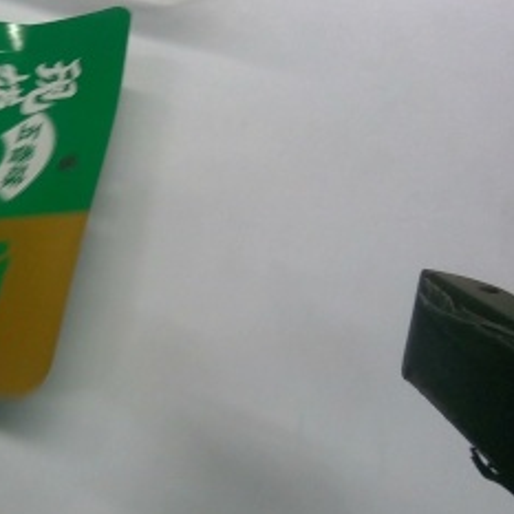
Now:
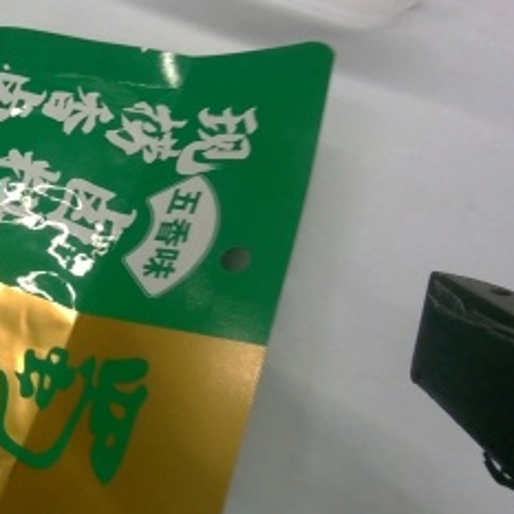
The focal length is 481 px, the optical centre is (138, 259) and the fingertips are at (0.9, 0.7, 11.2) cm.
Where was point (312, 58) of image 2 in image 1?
[116, 18]
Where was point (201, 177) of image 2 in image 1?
[41, 113]
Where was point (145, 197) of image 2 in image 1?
out of view
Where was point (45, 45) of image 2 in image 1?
out of view
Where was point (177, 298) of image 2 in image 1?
[27, 197]
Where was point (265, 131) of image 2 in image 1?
[87, 74]
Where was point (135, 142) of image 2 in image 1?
out of view
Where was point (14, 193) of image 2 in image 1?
out of view
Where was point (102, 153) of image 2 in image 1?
out of view
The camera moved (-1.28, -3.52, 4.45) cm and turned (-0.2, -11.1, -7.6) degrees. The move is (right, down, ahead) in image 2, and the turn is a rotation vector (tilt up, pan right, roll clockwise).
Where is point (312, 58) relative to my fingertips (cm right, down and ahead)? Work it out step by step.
Same point in image 1: (116, 18)
Lens distortion: small
Without the rotation = (116, 18) rotated by (0.2, 11.1, 7.6) degrees = (243, 17)
Parallax in x = 243 − 312 = -69 px
Pixels from centre = 243 − 138 = 105 px
Depth = (focal length × move right − pixels from centre × move ahead) ÷ parallax = (481 × (-1.28) − 105 × 4.45) ÷ (-69) = (-615.68 − 467.25) ÷ (-69) = -1082.93 ÷ (-69) = 15.7 cm
Right of the camera = (x − centre x) × depth ÷ focal length = (312 − 138) × 15.7 ÷ 481 = 5.7 cm
Down from the camera = (y − centre y) × depth ÷ focal length = (58 − 259) × 15.7 ÷ 481 = -6.6 cm
From the fingertips = (right, down, depth) − fingertips = (5.7, -6.6, 15.7) − (0.9, 0.7, 11.2) = (4.8, -7.3, 4.5) cm
Between the fingers? no
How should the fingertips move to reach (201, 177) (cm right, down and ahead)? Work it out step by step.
Same point in image 1: (41, 113)
Lens distortion: small
Without the rotation = (41, 113) rotated by (0.2, 11.1, 7.6) degrees = (155, 108)
Parallax in y = 108 − 177 = -69 px
Pixels from centre = 108 − 259 = -151 px
Depth = (focal length × move down − pixels from centre × move ahead) ÷ parallax = (481 × (-3.52) − (-151) × 4.45) ÷ (-69) = (-1693.12 − (-671.95)) ÷ (-69) = -1021.17 ÷ (-69) = 14.8 cm
Right of the camera = (x − centre x) × depth ÷ focal length = (201 − 138) × 14.8 ÷ 481 = 1.9 cm
Down from the camera = (y − centre y) × depth ÷ focal length = (177 − 259) × 14.8 ÷ 481 = -2.5 cm
From the fingertips = (right, down, depth) − fingertips = (1.9, -2.5, 14.8) − (0.9, 0.7, 11.2) = (1.0, -3.2, 3.6) cm
Between the fingers? no
